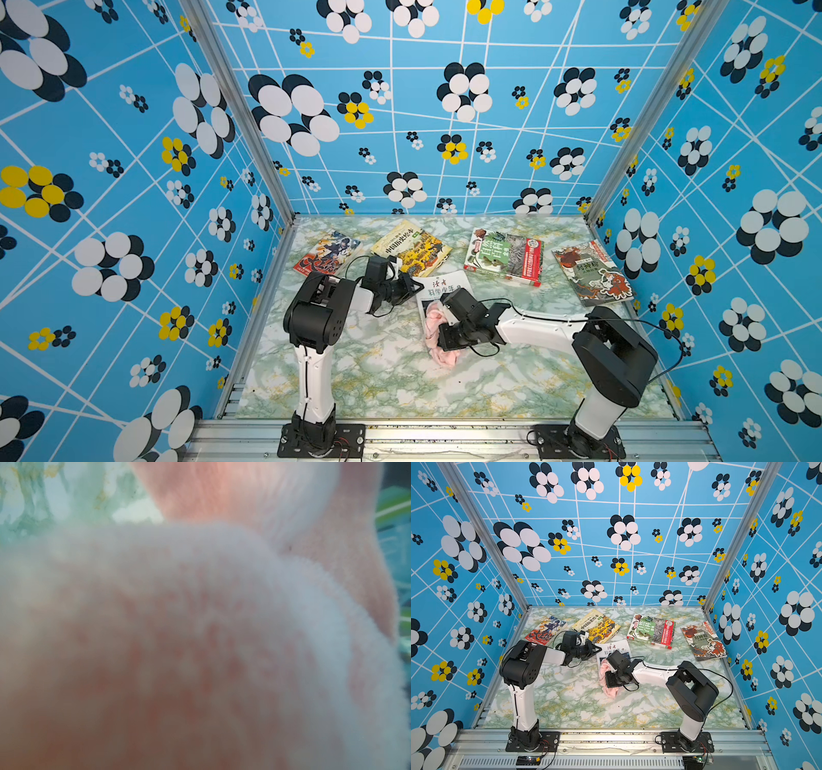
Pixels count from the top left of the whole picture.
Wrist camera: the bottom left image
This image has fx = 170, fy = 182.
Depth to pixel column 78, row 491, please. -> I'd estimate 148 mm.
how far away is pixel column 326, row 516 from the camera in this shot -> Depth: 77 mm.
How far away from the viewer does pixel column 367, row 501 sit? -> Maybe 78 mm.
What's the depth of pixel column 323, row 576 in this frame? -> Approximately 78 mm.
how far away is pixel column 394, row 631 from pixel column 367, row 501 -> I get 55 mm.
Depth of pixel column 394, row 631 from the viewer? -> 77 mm, roughly.
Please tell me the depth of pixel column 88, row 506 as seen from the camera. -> Depth: 144 mm.
